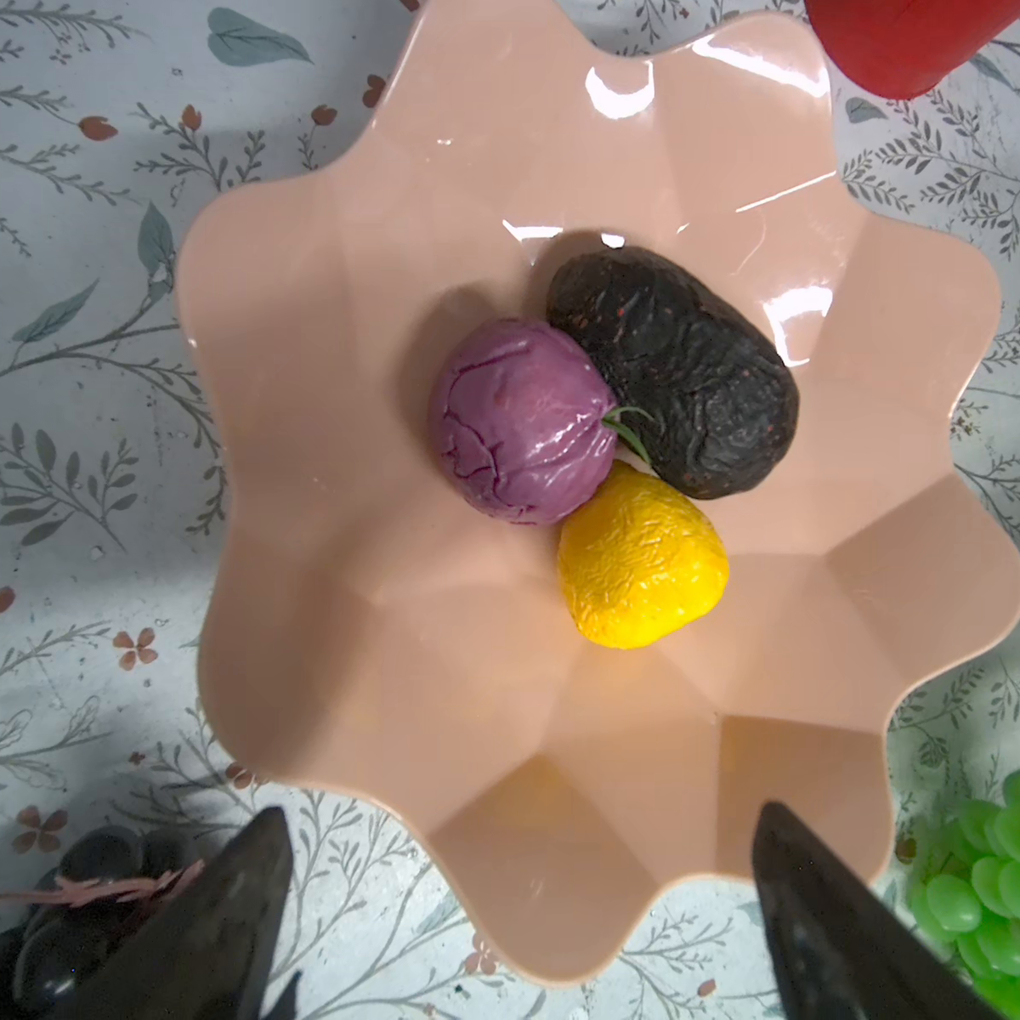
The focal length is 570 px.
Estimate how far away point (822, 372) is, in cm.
21.4
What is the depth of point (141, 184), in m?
0.183
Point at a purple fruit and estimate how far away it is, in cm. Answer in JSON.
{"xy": [521, 437], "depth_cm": 15.4}
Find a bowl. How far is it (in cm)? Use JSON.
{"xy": [578, 770], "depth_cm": 18.3}
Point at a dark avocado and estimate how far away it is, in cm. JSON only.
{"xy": [685, 363], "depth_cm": 16.7}
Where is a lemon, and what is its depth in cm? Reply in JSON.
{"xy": [640, 546], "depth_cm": 16.6}
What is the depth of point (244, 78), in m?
0.192
